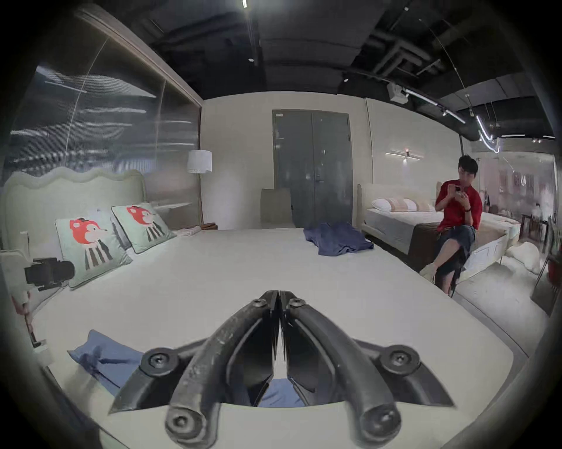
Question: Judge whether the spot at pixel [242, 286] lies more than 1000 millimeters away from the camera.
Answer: no

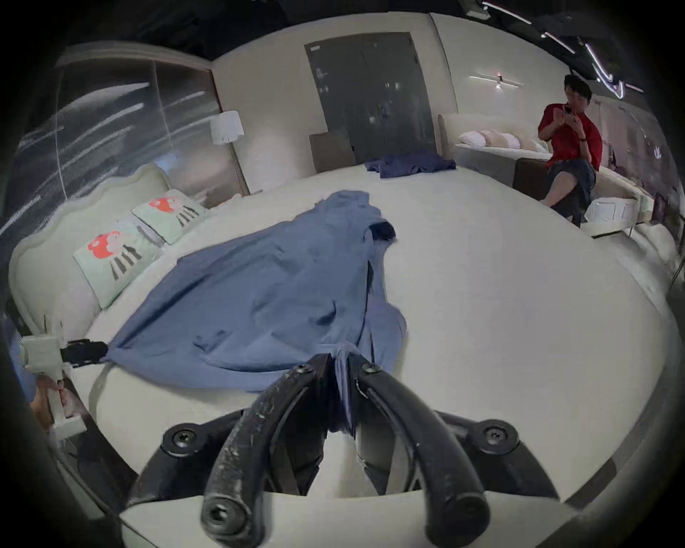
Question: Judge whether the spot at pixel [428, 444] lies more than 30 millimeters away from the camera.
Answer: yes

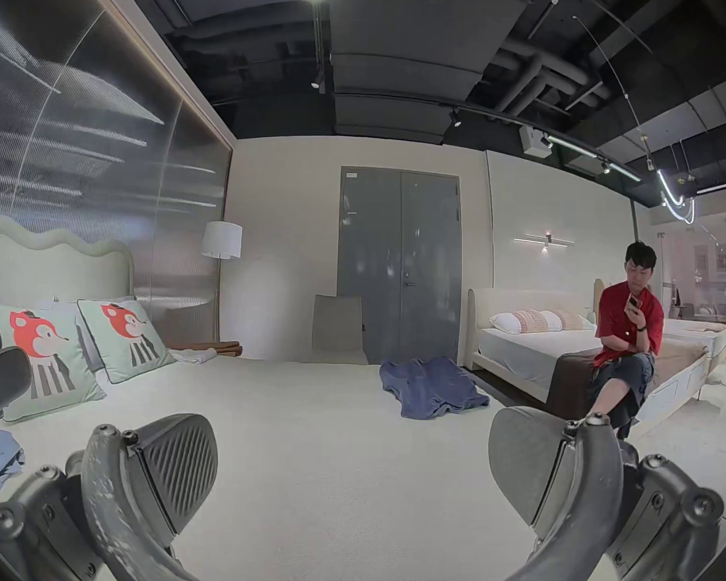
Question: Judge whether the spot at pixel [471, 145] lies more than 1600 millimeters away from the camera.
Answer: yes

